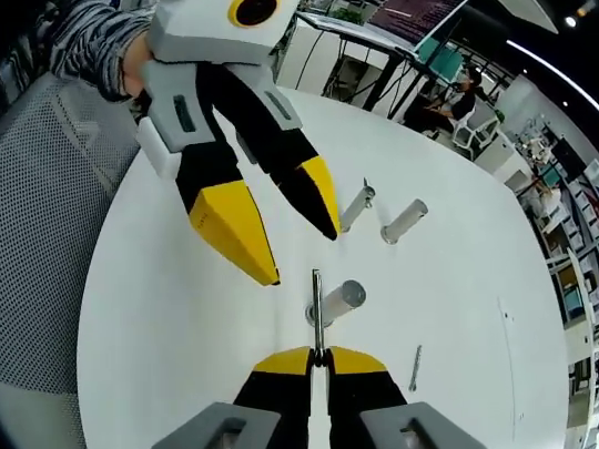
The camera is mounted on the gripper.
point [345, 71] distance from lens (inches) ... 78.7
depth at point [383, 82] (inches) ... 25.3
point [419, 194] / point [345, 71] distance (inches) ... 88.8
straight-line distance point [202, 186] to point [207, 349] (inches) ... 5.3
distance point [485, 138] to point [383, 82] (inches) ... 117.1
